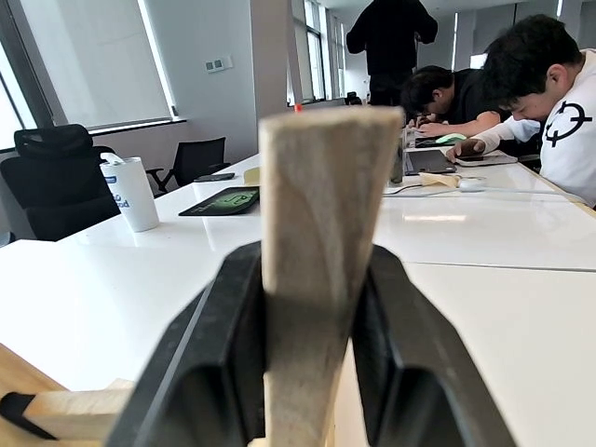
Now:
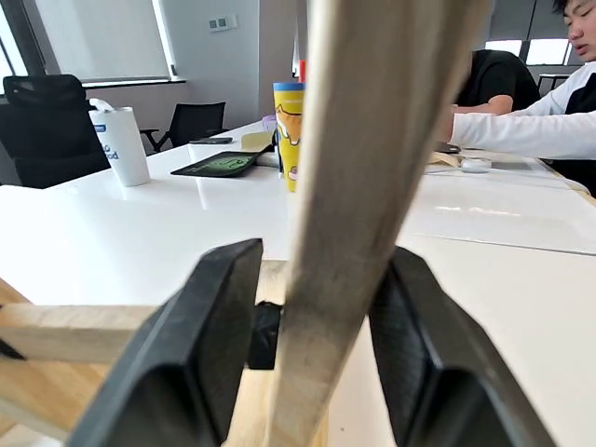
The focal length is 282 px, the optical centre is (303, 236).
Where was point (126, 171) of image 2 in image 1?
[136, 217]
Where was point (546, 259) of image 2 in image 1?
[552, 280]
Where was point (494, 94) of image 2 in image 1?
[480, 111]
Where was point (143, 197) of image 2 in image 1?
[154, 242]
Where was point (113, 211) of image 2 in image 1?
[126, 259]
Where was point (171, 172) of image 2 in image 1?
[179, 214]
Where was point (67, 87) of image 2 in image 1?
[74, 136]
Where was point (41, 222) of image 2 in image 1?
[58, 275]
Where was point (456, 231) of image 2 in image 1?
[461, 256]
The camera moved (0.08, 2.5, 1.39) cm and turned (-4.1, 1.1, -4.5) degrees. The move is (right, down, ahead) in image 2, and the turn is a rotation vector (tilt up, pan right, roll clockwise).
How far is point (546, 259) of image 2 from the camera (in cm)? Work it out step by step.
In image 1: (552, 280)
Lens distortion: small
Without the rotation = (552, 280) rotated by (4.1, -1.1, 4.5) degrees = (537, 278)
Disparity in y = 278 − 259 = 19 px
Pixels from centre = 278 − 236 = 42 px
Depth = (focal length × move down − pixels from centre × move ahead) / disparity = (282 × 2.5 − 42 × 1.39) / 19 = (705 − 58.38) / 19 = 646.62 / 19 = 34.0 cm
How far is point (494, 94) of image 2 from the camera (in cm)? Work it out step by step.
In image 1: (480, 111)
Lens distortion: small
Without the rotation = (480, 111) rotated by (4.1, -1.1, 4.5) degrees = (488, 102)
Disparity in y = 102 − 94 = 8 px, too small to triangulate
Estimated depth ≈ 115.8 cm
